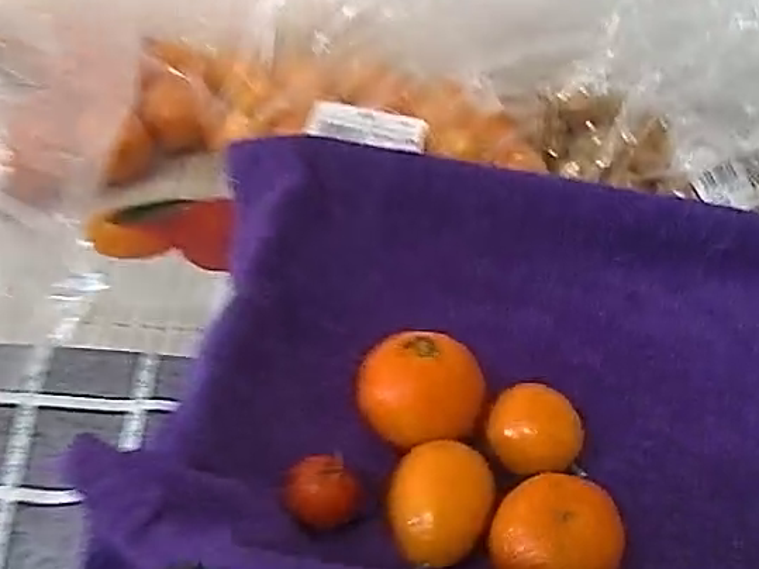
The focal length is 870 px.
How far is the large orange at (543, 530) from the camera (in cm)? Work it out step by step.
Actual size ≈ 4.1 cm
Edges: (493, 522), (625, 544)
Apparent size = √((625 - 493)² + (544 - 522)²) = 134 px
Distance = focal length · actual size / apparent size = 870 · 4.1 / 134 = 26.6 cm
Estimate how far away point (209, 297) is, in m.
0.345
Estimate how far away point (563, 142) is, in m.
0.423
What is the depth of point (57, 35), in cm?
36.7
